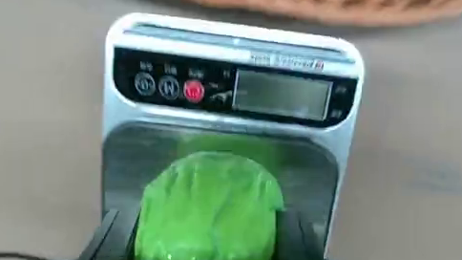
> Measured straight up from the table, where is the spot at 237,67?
Roughly 1.9 cm.
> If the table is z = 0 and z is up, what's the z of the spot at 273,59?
Roughly 1.9 cm.
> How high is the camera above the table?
Roughly 22.7 cm.
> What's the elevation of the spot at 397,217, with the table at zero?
Roughly 0.0 cm.
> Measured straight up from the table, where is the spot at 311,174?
Roughly 2.6 cm.
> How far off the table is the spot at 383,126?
Roughly 0.0 cm.
